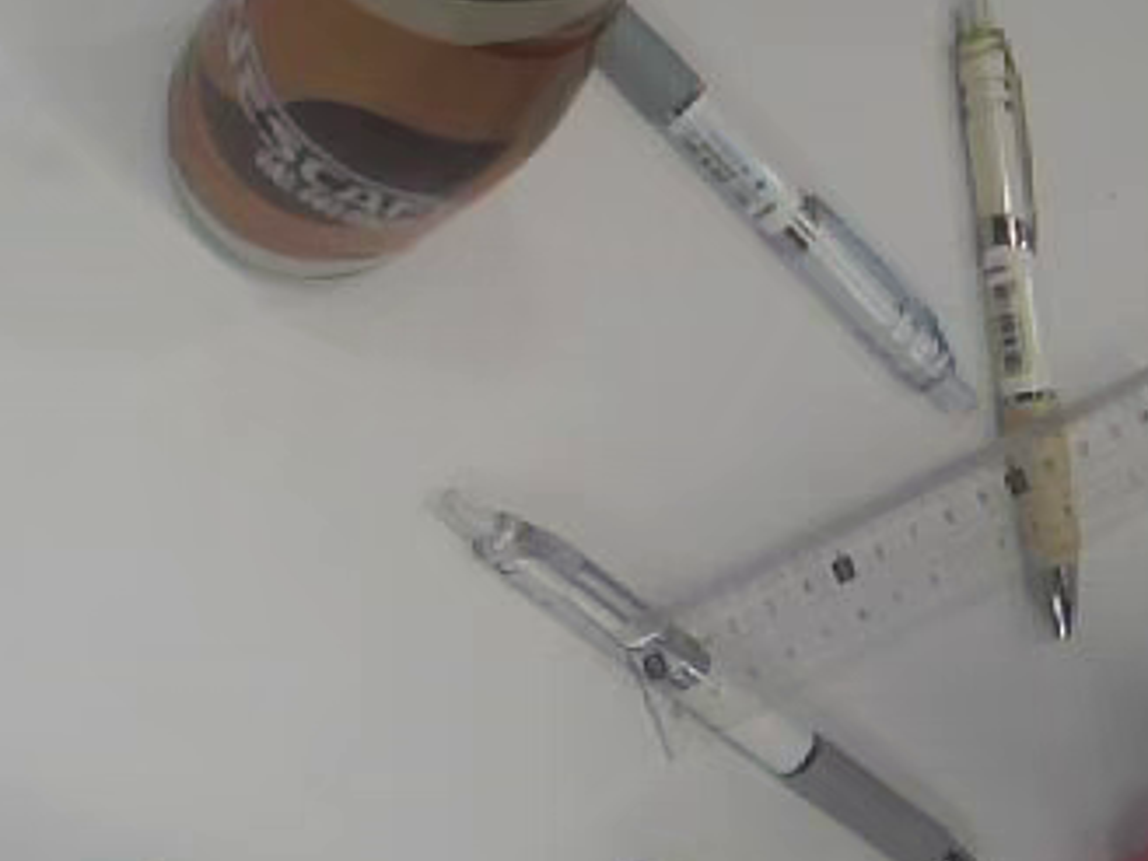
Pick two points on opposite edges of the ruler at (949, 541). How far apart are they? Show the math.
Physical size ~ 2.8 cm
Edges: (920, 482), (975, 595)
Apparent size = sqrt((975 - 920)**2 + (595 - 482)**2) = 126 px
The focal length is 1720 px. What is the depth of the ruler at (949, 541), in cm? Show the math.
Distance from the camera = focal length * physical size / apparent size = 1720 * 2.8 / 126 = 38.2 cm
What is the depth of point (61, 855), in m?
0.32
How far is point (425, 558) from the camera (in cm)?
34.9
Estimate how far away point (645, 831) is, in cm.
36.0
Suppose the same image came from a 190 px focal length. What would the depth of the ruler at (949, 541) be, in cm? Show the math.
Distance from the camera = focal length * physical size / apparent size = 190 * 2.8 / 126 = 4.2 cm
